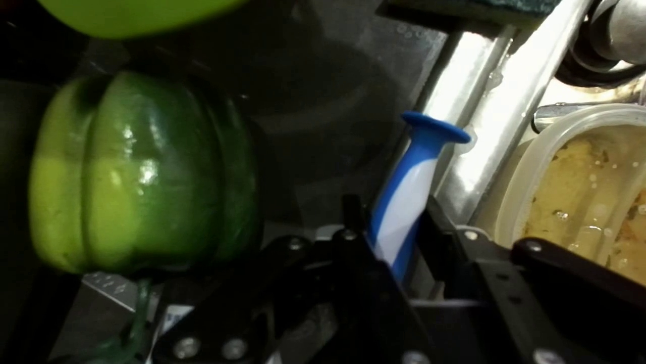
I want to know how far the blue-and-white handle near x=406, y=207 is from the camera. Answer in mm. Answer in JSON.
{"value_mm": 148}

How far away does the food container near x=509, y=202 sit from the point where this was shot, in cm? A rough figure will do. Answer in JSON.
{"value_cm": 25}

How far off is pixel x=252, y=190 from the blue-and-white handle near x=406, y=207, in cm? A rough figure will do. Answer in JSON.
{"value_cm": 6}

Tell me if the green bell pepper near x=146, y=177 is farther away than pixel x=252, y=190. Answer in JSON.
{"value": false}

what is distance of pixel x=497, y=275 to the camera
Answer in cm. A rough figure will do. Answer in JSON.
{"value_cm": 10}

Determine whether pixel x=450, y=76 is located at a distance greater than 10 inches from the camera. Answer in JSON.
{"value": false}

